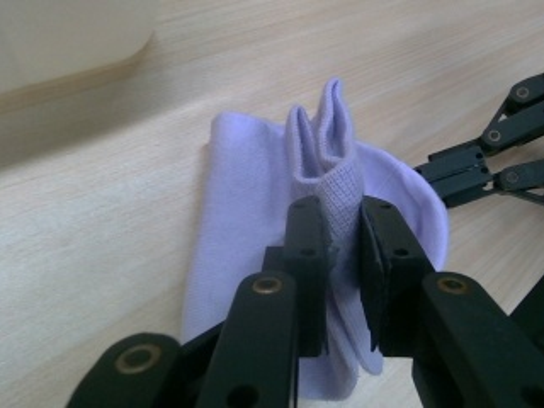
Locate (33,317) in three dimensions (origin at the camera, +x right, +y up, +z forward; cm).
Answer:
(-7.7, -3.7, 12.6)

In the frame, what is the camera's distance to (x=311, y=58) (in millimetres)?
188

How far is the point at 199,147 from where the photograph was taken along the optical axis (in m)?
0.158

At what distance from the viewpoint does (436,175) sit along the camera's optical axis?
160 mm

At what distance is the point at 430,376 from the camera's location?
65 mm

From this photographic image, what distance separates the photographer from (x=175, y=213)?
5.83 inches

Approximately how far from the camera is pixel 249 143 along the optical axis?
0.475ft

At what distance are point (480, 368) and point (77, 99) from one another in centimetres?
15.4

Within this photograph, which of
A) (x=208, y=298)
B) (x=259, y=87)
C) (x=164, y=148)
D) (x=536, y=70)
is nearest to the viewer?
(x=208, y=298)

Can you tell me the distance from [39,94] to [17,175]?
0.104 ft

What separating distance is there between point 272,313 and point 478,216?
18.4cm

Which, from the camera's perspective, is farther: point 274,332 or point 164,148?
point 164,148

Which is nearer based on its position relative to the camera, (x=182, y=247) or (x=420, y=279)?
(x=420, y=279)

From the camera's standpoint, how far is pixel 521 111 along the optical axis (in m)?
0.152

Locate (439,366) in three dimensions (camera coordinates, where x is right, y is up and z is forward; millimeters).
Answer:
(30, -29, 63)

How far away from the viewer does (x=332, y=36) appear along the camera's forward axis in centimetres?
19.7

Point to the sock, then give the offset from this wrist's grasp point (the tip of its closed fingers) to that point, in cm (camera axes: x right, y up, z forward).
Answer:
(335, 181), offset (-0.4, 1.3, -2.3)

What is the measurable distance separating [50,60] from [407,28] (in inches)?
7.49
